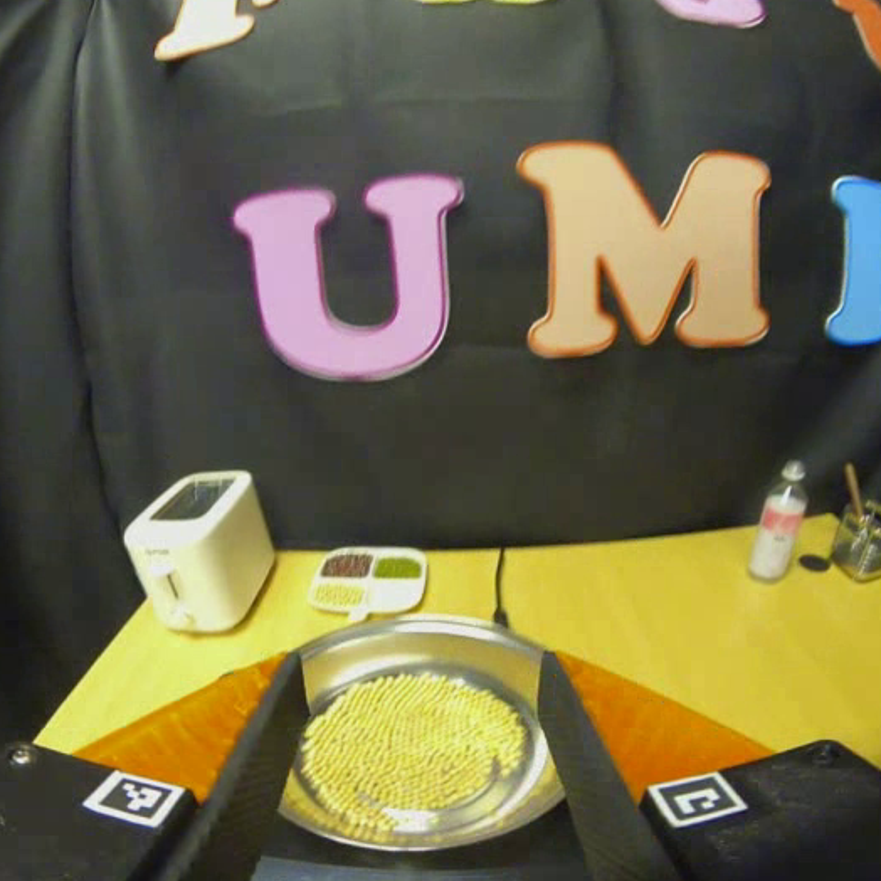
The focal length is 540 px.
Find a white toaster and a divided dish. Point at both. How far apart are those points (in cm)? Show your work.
White toaster: pixel (199, 548), depth ≈ 56.0 cm
Divided dish: pixel (367, 580), depth ≈ 71.2 cm
Difference in the image plane ≈ 19.5 cm
Depth difference = 71.2 - 56.0 = 15.2 cm
Total distance = √(difference in the image plane² + depth difference²) = √(19.5² + 15.2²) = 24.7 cm
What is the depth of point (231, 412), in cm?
73.9
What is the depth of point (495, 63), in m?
0.539
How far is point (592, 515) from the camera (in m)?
0.775
